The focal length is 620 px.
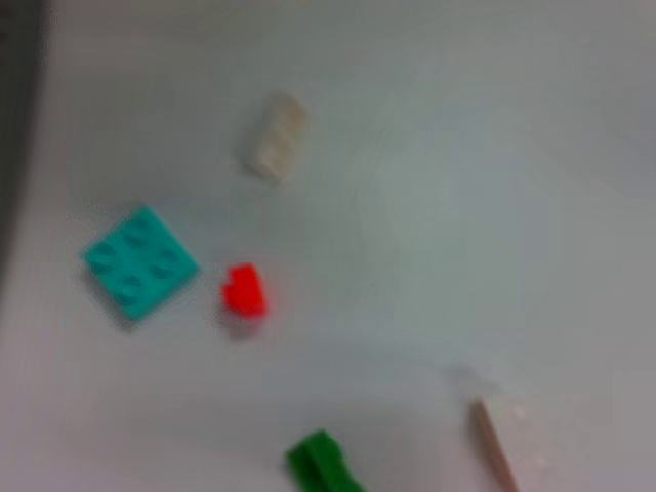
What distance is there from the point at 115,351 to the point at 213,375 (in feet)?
0.125

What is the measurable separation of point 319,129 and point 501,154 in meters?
0.074

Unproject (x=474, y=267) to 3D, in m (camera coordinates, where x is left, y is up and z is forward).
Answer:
(-0.058, -0.006, 0.239)

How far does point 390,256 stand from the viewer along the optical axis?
0.241 m

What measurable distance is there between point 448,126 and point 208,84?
0.331ft

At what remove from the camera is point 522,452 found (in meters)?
0.209

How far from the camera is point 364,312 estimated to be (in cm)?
23.5

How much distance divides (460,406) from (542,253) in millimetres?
66

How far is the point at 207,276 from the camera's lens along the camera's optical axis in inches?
9.48

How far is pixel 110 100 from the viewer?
0.262 metres

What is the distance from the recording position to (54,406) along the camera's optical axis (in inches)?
9.00

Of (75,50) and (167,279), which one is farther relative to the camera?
(75,50)

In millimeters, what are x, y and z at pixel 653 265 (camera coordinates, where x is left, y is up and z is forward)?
(-125, -6, 237)

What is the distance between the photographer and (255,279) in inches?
8.89

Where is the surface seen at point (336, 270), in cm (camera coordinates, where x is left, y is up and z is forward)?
(-0.6, -0.8, 24.0)

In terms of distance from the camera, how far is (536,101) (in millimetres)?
257

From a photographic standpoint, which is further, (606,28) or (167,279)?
(606,28)

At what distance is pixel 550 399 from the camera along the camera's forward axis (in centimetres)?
22.4

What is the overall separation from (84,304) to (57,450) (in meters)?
0.053

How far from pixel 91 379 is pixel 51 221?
0.213ft
